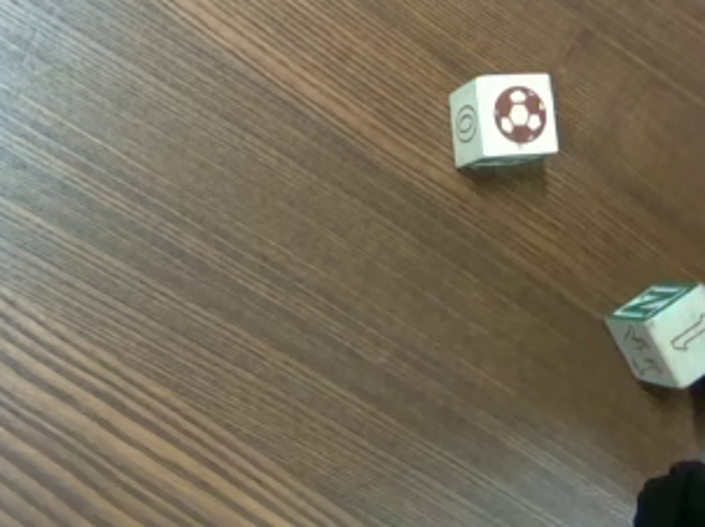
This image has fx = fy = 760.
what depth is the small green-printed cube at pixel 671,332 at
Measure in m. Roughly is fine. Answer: 0.29 m.
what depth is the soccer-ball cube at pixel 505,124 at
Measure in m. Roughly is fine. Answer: 0.28 m.
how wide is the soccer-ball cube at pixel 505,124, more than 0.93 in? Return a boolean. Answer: True
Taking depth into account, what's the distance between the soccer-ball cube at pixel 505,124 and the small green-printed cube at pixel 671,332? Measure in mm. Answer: 101 mm.
